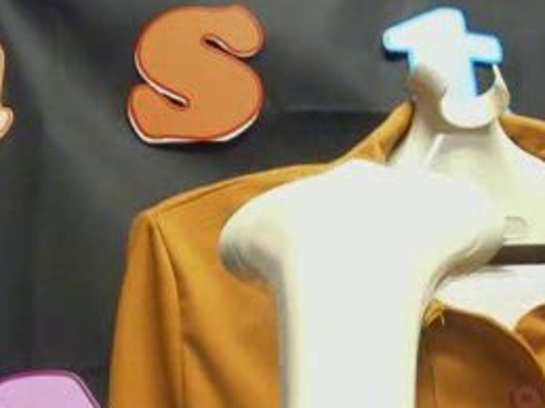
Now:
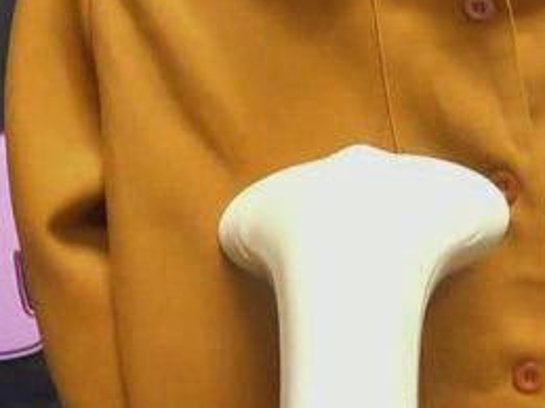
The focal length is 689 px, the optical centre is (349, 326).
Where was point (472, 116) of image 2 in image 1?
out of view
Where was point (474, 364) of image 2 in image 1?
out of view
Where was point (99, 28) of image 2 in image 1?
out of view
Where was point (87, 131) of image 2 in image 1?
out of view
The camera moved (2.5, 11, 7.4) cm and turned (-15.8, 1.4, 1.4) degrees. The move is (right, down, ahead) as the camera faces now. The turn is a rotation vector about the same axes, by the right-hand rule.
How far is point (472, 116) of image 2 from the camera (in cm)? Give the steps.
In image 1: out of view, so can't triangulate
Depth by eye ≈ 29.4 cm
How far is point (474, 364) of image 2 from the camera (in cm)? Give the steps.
In image 1: out of view, so can't triangulate
Depth by eye ≈ 30.7 cm
